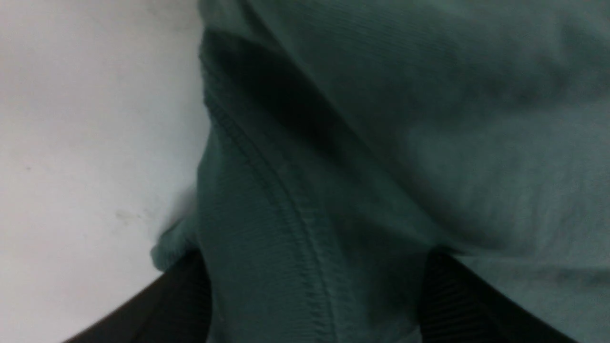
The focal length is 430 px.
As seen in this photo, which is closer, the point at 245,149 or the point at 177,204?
the point at 245,149

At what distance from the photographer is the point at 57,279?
0.445 feet

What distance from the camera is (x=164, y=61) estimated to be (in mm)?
103

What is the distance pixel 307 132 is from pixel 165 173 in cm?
4.2

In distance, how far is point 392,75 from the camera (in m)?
0.101

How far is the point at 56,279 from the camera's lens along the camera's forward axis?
0.135 meters

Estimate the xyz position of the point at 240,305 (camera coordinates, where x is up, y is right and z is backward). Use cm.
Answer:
(-3.3, -1.7, -11.0)

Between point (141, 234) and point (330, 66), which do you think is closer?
point (330, 66)

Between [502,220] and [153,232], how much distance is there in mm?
100

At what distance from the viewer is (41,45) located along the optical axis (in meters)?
0.100

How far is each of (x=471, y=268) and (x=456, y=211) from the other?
25 millimetres

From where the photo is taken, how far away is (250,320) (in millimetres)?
111

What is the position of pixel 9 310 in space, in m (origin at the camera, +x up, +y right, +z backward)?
(-0.044, -0.098, -0.142)

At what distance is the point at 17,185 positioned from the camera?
4.63 inches

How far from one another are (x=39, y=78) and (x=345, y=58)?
73mm

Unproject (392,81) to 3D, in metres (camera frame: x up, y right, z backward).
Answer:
(0.022, 0.020, -0.101)

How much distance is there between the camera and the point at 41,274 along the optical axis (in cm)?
13.4

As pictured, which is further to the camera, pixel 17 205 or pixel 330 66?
pixel 17 205

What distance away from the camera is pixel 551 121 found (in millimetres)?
113

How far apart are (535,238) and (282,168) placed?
0.260 feet

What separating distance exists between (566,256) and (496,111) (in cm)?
5.8
